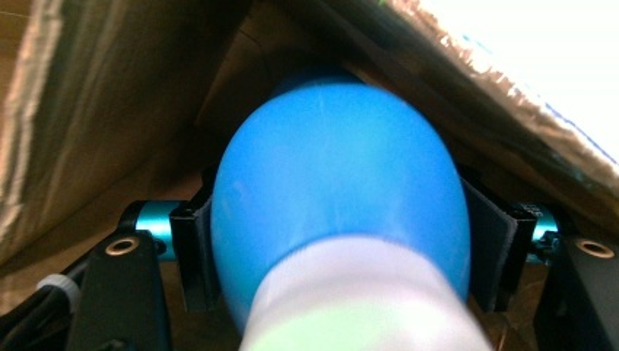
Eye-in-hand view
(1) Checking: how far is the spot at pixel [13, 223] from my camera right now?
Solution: 63 millimetres
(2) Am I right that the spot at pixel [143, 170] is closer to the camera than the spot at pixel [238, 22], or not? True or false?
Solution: True
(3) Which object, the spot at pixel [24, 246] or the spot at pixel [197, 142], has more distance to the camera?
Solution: The spot at pixel [197, 142]
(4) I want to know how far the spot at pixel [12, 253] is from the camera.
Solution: 75 millimetres
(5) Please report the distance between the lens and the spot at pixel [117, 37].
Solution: 68 millimetres
